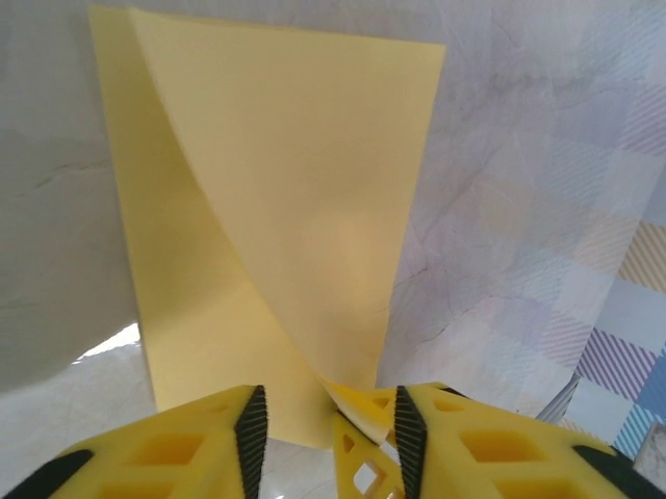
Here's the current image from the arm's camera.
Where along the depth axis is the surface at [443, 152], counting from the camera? 16.0 centimeters
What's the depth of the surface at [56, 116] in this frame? 7.3 centimeters
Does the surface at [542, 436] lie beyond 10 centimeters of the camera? Nope
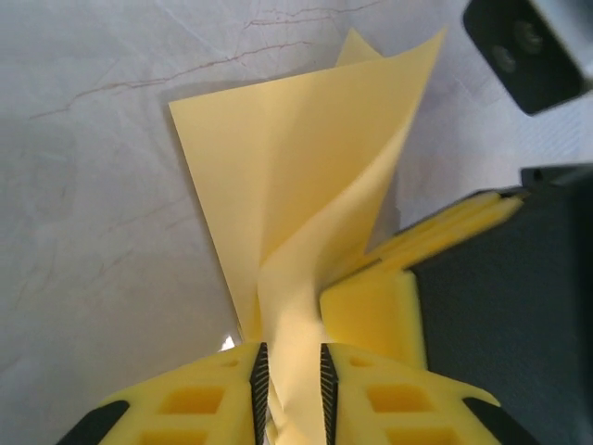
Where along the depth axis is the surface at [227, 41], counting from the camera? 8.9 centimeters
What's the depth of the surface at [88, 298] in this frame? 7.6 centimeters
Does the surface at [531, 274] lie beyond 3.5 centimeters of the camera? Yep
